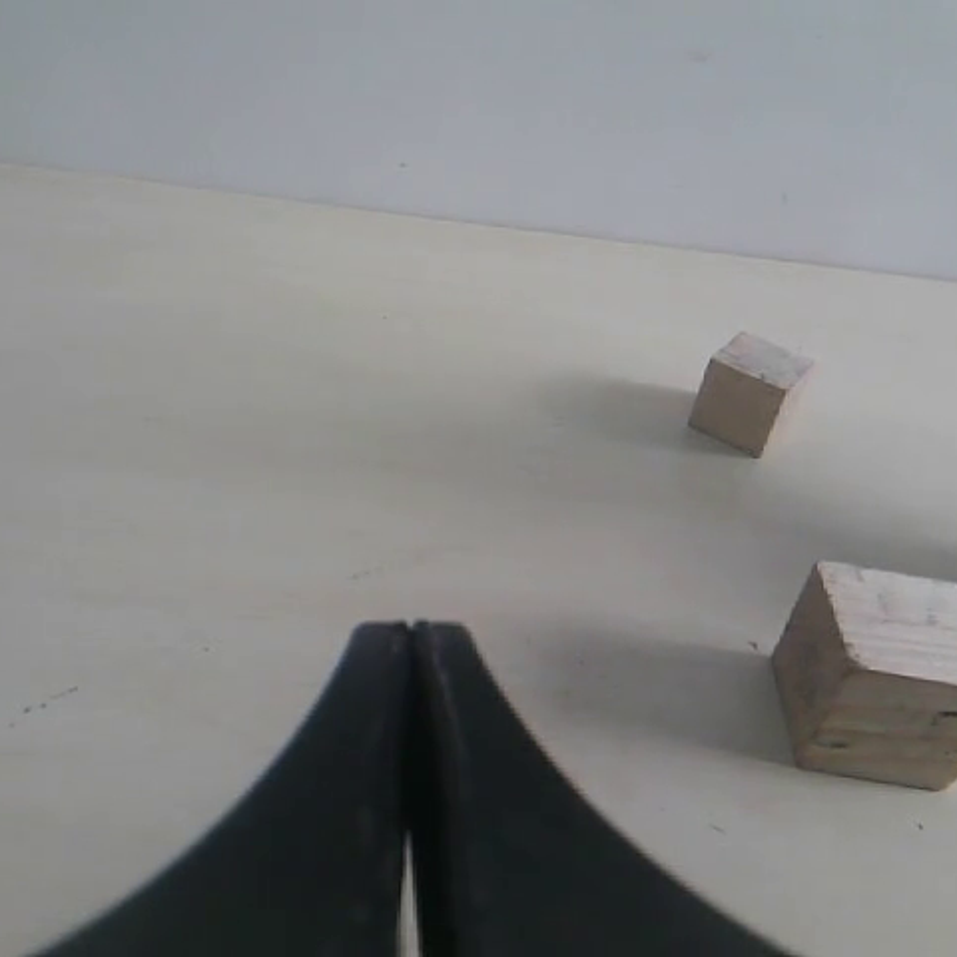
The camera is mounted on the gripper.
Along the tool's pointing axis, how far past the tip is the small pale wooden cube located at (894,686), in millimetres?
Answer:
156 millimeters.
Left or right: where is the small pale wooden cube located at (894,686) relative to the jaws?
Answer:
Right.
